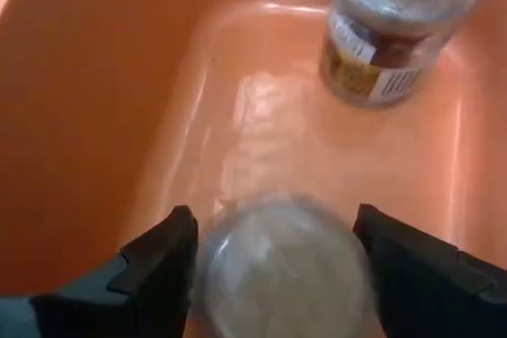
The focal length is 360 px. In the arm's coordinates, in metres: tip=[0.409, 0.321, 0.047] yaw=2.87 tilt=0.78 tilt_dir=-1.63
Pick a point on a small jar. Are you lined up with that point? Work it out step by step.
Small jar: at (282, 274)
Going straight down, the gripper lands at: (274, 225)
Gap right in the picture ≈ 0.002 m
Gap up in the picture ≈ -0.016 m
Picture right, in the arm's axes = (cos(yaw), sin(yaw)) = (cos(2.87), sin(2.87)) = (-0.963, 0.268)
Picture up, in the arm's axes = (-sin(yaw), cos(yaw)) = (-0.268, -0.963)
Move = gap right × picture right + gap up × picture up = 0.002 × (-0.963, 0.268) + (-0.016) × (-0.268, -0.963) = (0.002, 0.016) m
New position = tip + move = (0.409, 0.321) + (0.002, 0.016) = (0.411, 0.337) m
Length of the move = √(0.002² + 0.016²) = 0.016 m
Lined up (within 0.02 m)? 0.016 < 0.02, so yes
